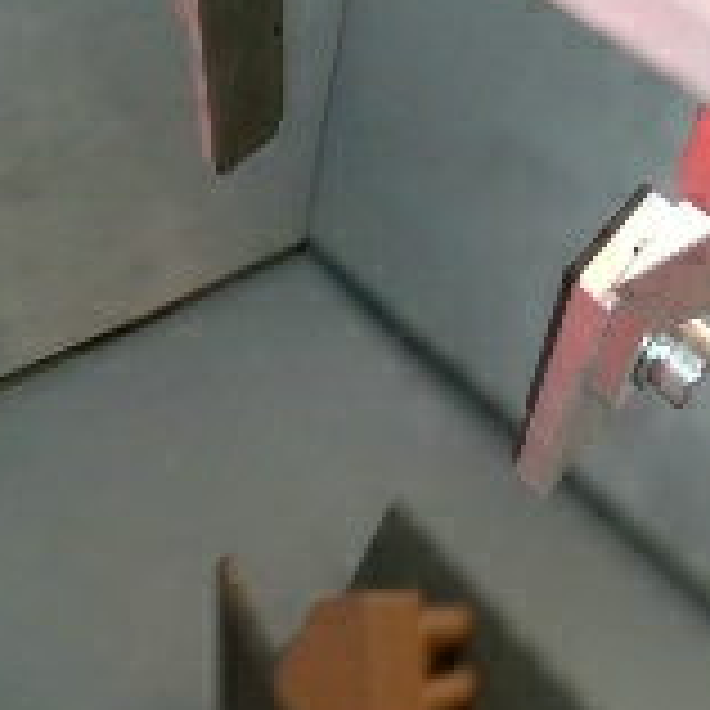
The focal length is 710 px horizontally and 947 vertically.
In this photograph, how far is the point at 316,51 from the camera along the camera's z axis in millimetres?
558

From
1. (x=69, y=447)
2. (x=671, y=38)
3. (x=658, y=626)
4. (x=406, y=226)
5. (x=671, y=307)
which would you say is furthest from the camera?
(x=406, y=226)

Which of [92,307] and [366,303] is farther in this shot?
[366,303]

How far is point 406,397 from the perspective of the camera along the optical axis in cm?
44.7

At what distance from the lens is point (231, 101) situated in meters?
0.152

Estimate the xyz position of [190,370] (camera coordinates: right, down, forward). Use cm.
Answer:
(-10.2, 0.8, 43.7)

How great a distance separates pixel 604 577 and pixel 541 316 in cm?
12.7

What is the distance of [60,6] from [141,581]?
0.281 m

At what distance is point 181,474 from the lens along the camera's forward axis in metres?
0.380

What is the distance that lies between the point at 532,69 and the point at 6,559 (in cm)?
39.6

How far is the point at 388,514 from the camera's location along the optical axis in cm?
33.4

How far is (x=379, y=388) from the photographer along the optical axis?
44.9 centimetres

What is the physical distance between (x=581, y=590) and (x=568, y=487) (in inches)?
2.35

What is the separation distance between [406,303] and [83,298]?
209 millimetres

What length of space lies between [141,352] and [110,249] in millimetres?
53

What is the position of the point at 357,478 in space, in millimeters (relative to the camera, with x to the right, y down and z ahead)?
(1, 52, 395)

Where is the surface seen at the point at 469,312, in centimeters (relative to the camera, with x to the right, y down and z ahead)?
(7.4, -2.0, 46.1)

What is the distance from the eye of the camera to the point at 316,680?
0.735 feet

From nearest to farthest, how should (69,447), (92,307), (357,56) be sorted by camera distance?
(69,447)
(92,307)
(357,56)

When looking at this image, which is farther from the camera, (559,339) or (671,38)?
(559,339)

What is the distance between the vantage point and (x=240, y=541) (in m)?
0.356

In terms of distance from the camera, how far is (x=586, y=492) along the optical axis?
0.412 meters

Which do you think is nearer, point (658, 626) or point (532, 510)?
point (658, 626)
